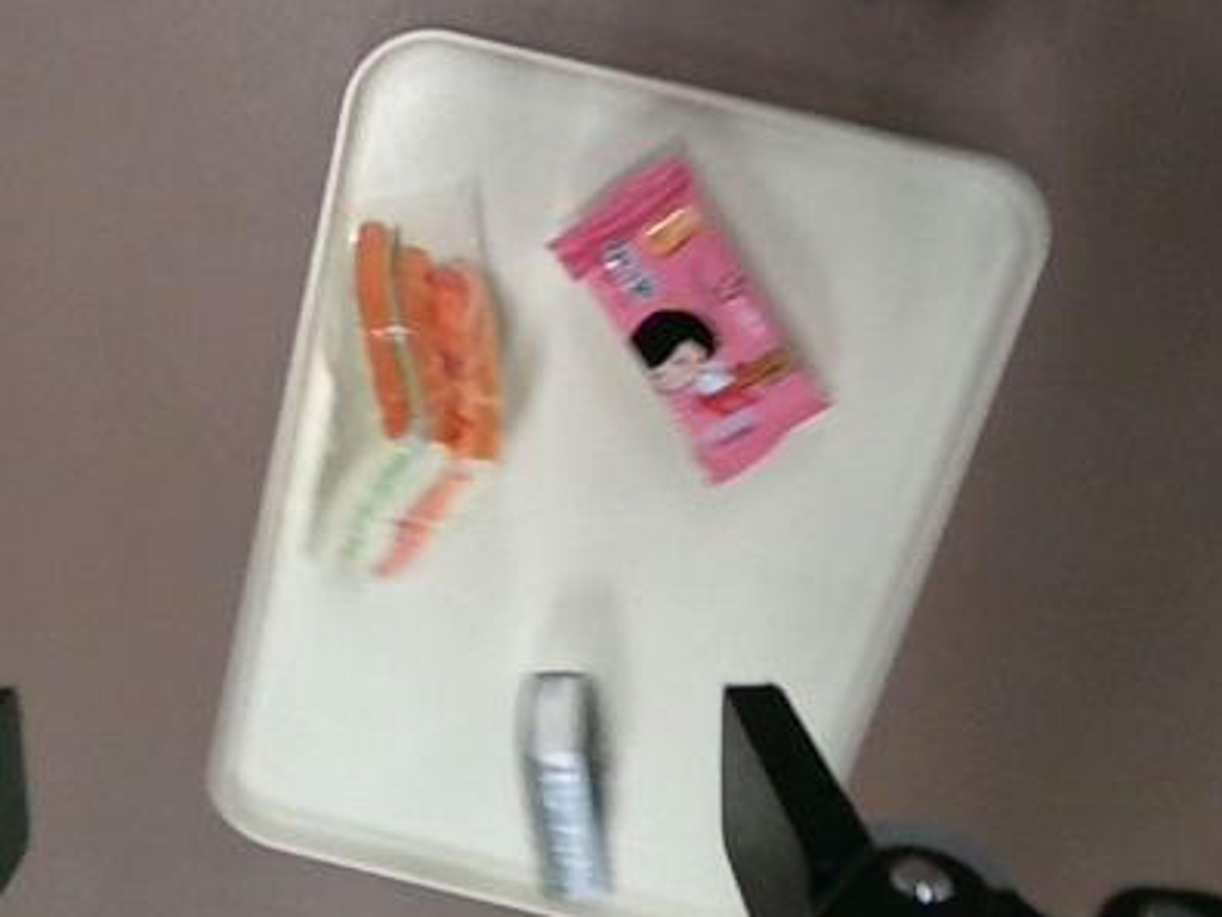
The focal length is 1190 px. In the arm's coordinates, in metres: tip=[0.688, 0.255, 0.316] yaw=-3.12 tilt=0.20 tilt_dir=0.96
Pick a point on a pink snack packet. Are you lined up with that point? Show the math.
Pink snack packet: at (646, 248)
Where the gripper would land: (534, 190)
Offset right in the image ≈ 0.042 m
Offset up in the image ≈ -0.015 m
Image right, in the arm's axes = (cos(yaw), sin(yaw)) = (cos(-3.12), sin(-3.12)) = (-1.000, -0.022)
Image up, in the arm's axes = (-sin(yaw), cos(yaw)) = (0.022, -1.000)
Move = offset right * image right + offset up * image up = 0.042 * (-1.000, -0.022) + (-0.015) * (0.022, -1.000) = (-0.042, 0.014) m
Goal = tip + move = (0.688, 0.255) + (-0.042, 0.014) = (0.646, 0.269) m
Distance to move = sqrt((-0.042)^2 + 0.014^2) = 0.044 m
Lined up (within 0.02 m)? 0.044 >= 0.02, so no
